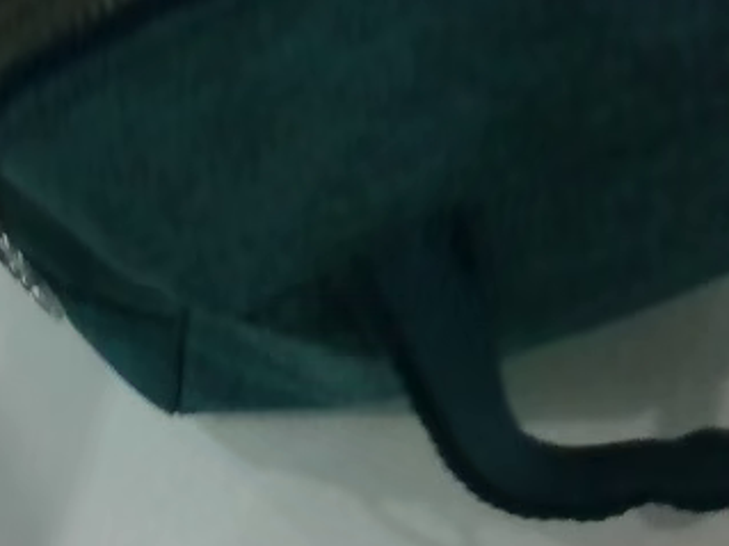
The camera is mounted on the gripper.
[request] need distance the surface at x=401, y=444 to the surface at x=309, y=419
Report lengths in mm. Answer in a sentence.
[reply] It's about 25 millimetres.
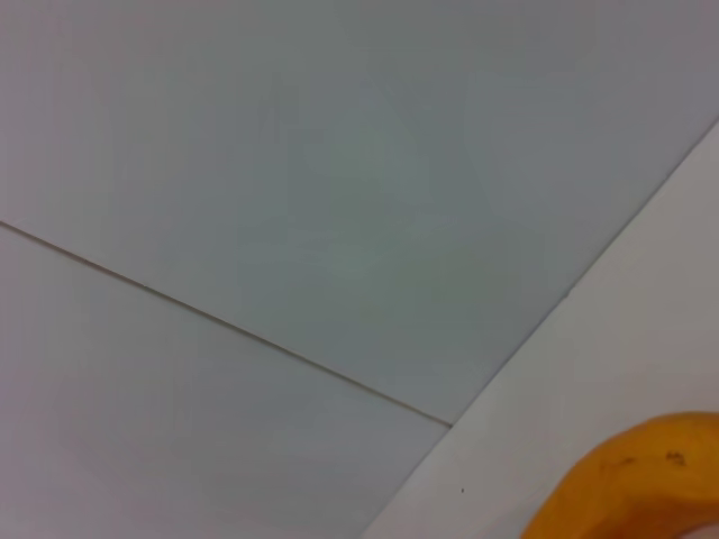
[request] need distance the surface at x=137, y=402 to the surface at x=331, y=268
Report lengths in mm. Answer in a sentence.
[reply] It's about 183 millimetres.
